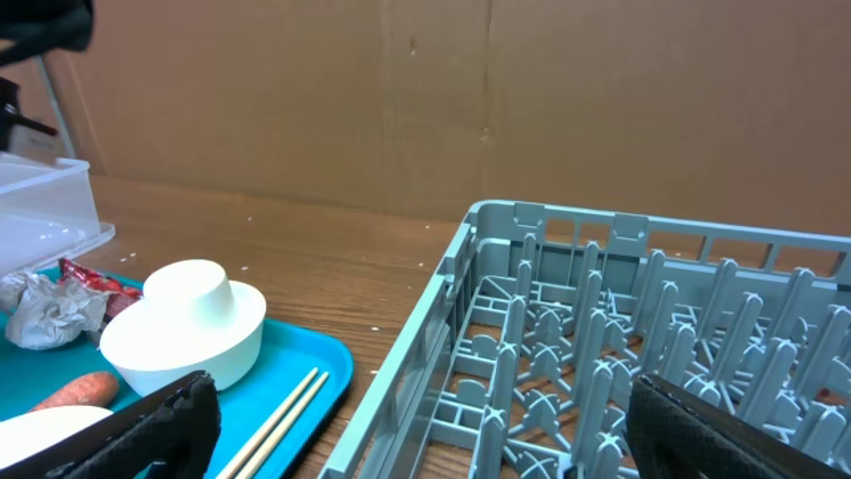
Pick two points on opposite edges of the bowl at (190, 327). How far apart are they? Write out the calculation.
Physical size ≈ 9.4 cm
Edge pixels: (144, 295), (239, 378)
Size in the image = sqrt((239 - 144)^2 + (378 - 295)^2) = 126 px
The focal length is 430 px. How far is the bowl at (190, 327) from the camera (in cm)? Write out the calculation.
Distance = focal length * physical size / size in the image = 430 * 9.4 / 126 = 32.1 cm
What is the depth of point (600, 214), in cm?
40.0
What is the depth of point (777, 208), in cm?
50.6
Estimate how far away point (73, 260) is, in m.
0.54
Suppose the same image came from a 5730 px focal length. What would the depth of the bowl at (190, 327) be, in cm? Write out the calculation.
Distance = focal length * physical size / size in the image = 5730 * 9.4 / 126 = 427.5 cm
